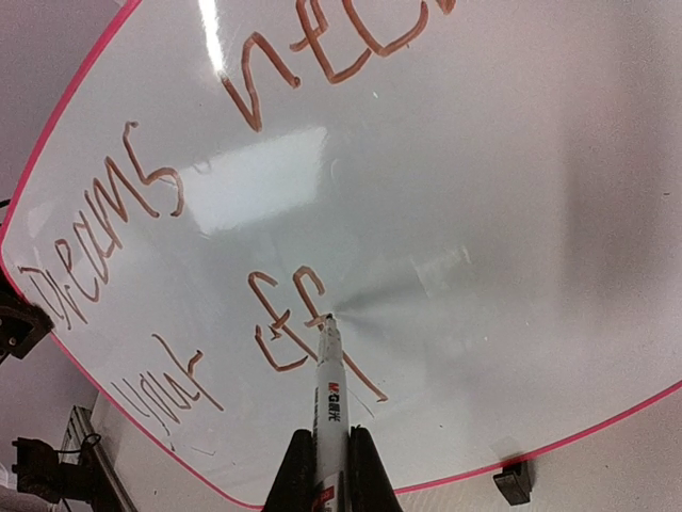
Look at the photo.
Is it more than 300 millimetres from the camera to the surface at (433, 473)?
Nope.
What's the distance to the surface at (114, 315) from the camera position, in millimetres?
186 millimetres.
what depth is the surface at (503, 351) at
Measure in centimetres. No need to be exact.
15 centimetres.
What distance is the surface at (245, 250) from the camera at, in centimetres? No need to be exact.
15 centimetres.
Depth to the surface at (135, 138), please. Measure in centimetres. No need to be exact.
13 centimetres.
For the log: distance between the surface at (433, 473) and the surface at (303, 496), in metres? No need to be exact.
0.17 metres.
